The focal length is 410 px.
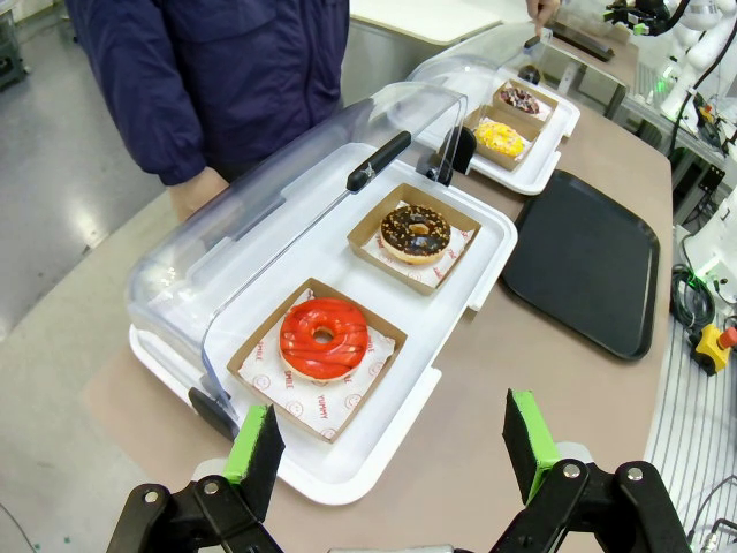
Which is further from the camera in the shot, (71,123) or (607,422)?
(71,123)

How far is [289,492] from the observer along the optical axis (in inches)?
14.49

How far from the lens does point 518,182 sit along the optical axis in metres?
0.660

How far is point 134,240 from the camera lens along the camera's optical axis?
4.742 feet

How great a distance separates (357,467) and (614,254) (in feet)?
1.783

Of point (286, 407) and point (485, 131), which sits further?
point (485, 131)

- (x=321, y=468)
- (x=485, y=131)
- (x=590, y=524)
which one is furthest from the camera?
(x=485, y=131)

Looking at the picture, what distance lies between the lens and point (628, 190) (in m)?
0.754

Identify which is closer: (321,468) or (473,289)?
(321,468)

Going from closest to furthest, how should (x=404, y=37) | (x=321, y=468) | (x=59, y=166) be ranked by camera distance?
1. (x=321, y=468)
2. (x=404, y=37)
3. (x=59, y=166)

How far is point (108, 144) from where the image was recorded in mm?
1728

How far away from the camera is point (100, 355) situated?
3.833ft

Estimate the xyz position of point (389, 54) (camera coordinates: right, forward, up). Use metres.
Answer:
(0.037, 1.055, 0.700)

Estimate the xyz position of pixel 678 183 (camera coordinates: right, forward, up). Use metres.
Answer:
(1.381, 1.500, 0.524)

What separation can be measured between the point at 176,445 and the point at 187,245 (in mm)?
210

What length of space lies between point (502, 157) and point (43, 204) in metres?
1.965

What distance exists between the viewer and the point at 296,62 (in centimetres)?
50.9

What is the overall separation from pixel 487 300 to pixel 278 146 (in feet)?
1.256

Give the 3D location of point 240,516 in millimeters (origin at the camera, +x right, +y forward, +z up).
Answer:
(-32, 85, -52)

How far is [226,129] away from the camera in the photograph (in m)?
0.525

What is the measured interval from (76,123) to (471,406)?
255.1 centimetres

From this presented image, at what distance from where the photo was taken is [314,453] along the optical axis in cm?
38.8

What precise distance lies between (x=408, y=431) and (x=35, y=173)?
2.287 meters
